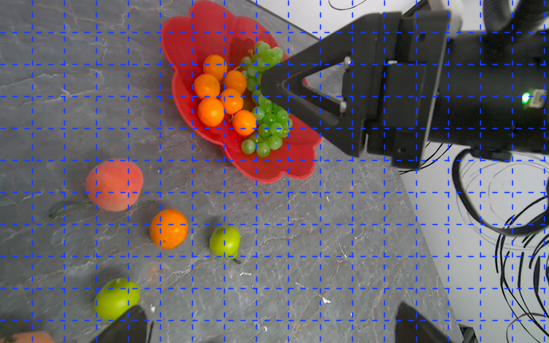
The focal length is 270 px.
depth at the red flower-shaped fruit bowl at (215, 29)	372 mm
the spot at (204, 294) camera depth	268 mm
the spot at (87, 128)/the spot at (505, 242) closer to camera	the spot at (87, 128)
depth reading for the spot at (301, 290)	351 mm
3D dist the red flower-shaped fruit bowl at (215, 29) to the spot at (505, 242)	715 mm
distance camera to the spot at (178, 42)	316 mm
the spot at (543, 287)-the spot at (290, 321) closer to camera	the spot at (290, 321)
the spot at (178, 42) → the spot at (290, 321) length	338 mm
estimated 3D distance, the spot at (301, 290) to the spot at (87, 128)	297 mm
